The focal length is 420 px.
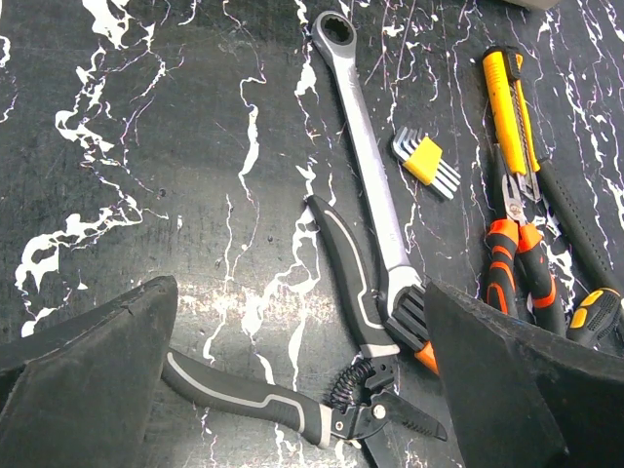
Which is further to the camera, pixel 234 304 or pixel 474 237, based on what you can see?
pixel 474 237

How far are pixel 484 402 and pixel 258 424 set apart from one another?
0.142 meters

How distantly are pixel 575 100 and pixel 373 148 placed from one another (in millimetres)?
265

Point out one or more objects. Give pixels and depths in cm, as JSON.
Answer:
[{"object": "wrench", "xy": [368, 146], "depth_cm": 28.1}]

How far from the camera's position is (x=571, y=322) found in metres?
0.319

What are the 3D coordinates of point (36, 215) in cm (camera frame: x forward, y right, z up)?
(19.8, -13.2, 0.9)

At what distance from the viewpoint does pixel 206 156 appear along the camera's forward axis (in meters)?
0.242

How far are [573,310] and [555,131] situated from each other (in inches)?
6.49

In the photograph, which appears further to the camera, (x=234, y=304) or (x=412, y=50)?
(x=412, y=50)

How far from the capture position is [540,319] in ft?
1.004

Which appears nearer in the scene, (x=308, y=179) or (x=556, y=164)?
(x=308, y=179)

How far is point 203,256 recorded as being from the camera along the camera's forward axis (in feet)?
0.739

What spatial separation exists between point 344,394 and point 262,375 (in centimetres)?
4.8

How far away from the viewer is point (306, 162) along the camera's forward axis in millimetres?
268

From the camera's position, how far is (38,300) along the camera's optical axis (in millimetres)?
189

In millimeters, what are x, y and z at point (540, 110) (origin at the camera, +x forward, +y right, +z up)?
(386, 209, 113)

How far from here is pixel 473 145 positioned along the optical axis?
335mm

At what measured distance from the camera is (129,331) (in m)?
0.109
